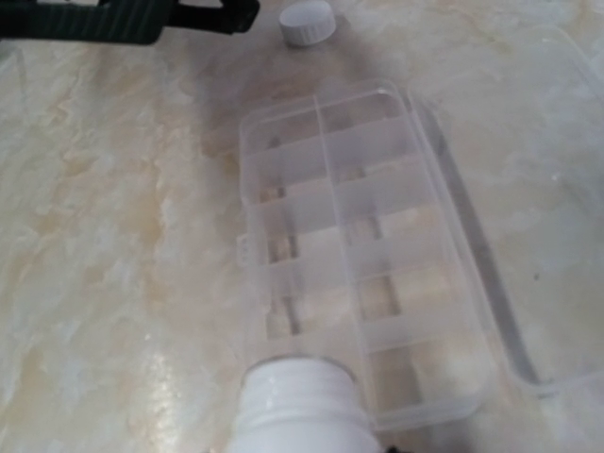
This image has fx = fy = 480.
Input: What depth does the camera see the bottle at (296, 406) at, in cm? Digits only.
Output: 8.8
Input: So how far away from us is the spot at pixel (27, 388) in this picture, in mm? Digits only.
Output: 164
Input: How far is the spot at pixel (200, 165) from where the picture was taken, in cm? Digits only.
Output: 21.2
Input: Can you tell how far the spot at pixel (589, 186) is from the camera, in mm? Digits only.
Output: 153
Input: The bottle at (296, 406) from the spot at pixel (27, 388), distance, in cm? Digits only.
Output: 13.0
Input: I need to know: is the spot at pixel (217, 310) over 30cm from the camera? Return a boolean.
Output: false
